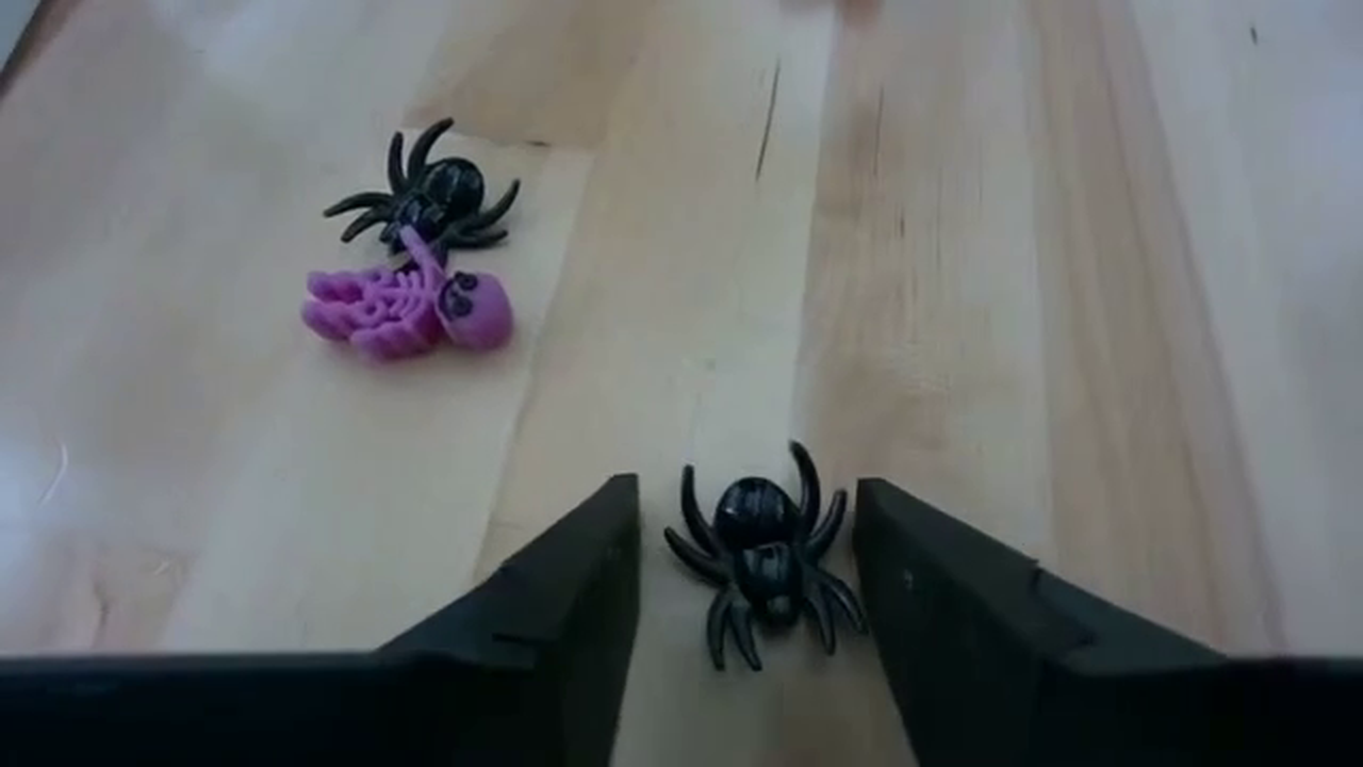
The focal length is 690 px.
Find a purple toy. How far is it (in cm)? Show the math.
Location: (386, 309)
Opposite edges: (308, 301), (498, 283)
Size in the image = √((498 − 308)² + (301 − 283)²) = 191 px
True size ≈ 3.3 cm
Depth = focal length × true size / size in the image = 690 × 3.3 / 191 = 11.9 cm
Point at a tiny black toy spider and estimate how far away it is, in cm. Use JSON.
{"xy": [763, 544], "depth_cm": 10.5}
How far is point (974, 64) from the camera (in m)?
0.154
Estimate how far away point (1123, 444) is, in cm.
11.6
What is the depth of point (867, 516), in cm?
9.9
